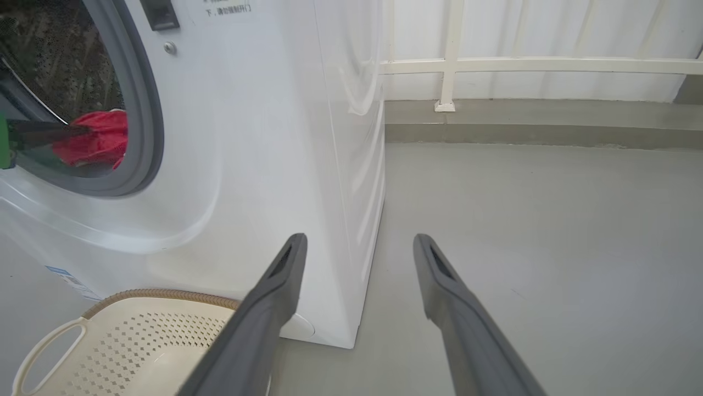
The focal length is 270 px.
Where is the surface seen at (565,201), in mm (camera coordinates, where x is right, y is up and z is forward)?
(569, 48, 692)

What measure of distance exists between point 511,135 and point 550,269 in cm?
56.9

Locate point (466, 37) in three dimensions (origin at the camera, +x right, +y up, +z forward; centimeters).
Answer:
(44.2, 69.1, 100.1)

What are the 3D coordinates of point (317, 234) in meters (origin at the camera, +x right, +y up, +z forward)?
(-0.031, -0.014, 0.255)

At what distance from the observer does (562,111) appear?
3.100 feet

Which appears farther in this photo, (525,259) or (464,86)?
(464,86)

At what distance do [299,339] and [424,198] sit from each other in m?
0.497

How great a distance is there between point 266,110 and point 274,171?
0.049 m

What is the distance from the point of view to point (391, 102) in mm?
1160

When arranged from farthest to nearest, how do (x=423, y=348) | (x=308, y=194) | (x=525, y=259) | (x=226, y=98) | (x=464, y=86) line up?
(x=464, y=86), (x=525, y=259), (x=423, y=348), (x=308, y=194), (x=226, y=98)

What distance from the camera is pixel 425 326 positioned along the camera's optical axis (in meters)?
0.474

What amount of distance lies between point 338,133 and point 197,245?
0.684ft

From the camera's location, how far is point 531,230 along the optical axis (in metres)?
0.627

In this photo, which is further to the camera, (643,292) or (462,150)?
(462,150)

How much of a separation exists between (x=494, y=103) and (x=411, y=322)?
0.998m

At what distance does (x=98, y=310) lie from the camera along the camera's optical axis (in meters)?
0.389

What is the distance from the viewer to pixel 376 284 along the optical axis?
1.807 ft

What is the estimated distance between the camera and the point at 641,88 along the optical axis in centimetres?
94.7

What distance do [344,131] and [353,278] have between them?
8.08 inches

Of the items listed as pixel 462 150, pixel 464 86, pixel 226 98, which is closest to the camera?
pixel 226 98

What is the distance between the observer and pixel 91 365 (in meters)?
0.382

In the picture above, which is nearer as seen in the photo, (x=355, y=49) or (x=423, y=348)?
(x=355, y=49)

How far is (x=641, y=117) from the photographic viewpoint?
860 mm
